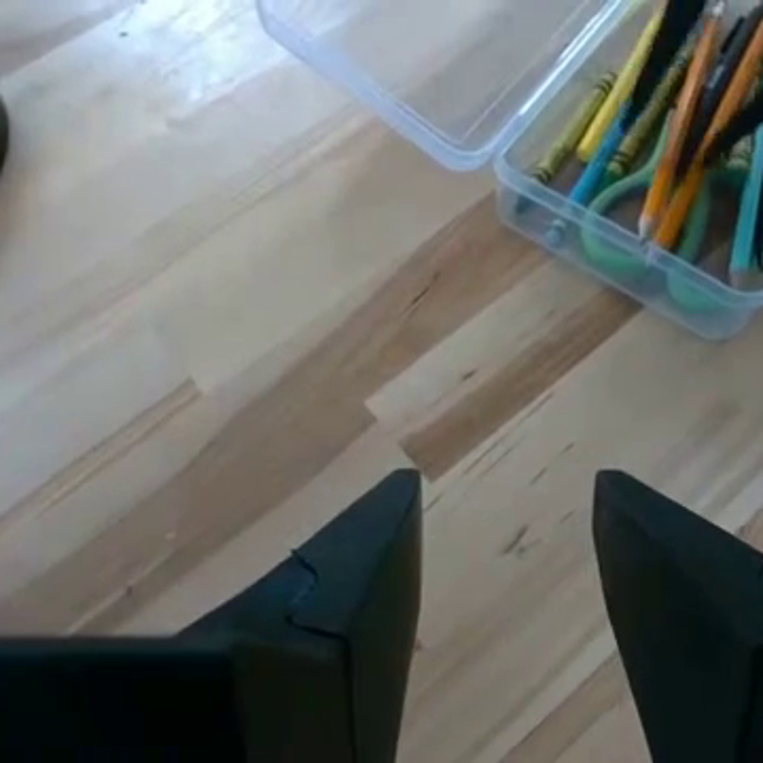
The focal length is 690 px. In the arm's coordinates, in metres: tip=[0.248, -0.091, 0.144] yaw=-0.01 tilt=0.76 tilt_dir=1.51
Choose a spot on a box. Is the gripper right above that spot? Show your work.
Box: pixel (702, 287)
Spot straight below the gripper: (466, 614)
Error right in the image ≈ 0.101 m
Error up in the image ≈ 0.129 m
Image right, in the arm's axes = (cos(yaw), sin(yaw)) = (cos(-0.01), sin(-0.01)) = (1.000, -0.010)
Image up, in the arm's axes = (-sin(yaw), cos(yaw)) = (0.010, 1.000)
Move = error right * image right + error up * image up = 0.101 * (1.000, -0.010) + 0.129 * (0.010, 1.000) = (0.102, 0.128) m
New position = tip + move = (0.248, -0.091) + (0.102, 0.128) = (0.350, 0.037) m
Length of the move = sqrt(0.102^2 + 0.128^2) = 0.164 m
Lined up (within 0.02 m)? 0.164 >= 0.02, so no
